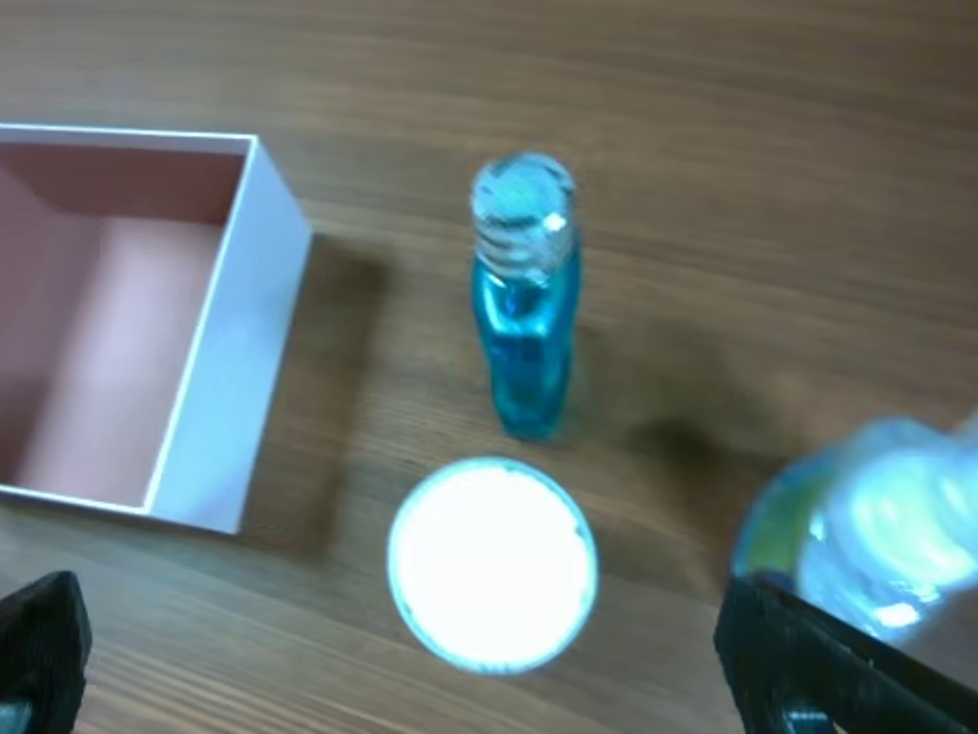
**need to line the fingers up with the box @ (56,368), which way, left or right? Answer in a sentence.**
With respect to the fingers, the box @ (56,368) is located on the left.

**How far must the jaws travel forward to reach the level of the box @ (56,368)? Round it. Answer in a sentence.**
Along the gripper's pointing direction, the box @ (56,368) lies ahead of the fingertips by 30 cm.

**Do you know how far the fingertips are from the blue bottle @ (522,190)? Round it. Answer in a sentence.**
The blue bottle @ (522,190) sits 14 cm from the gripper's fingertips.

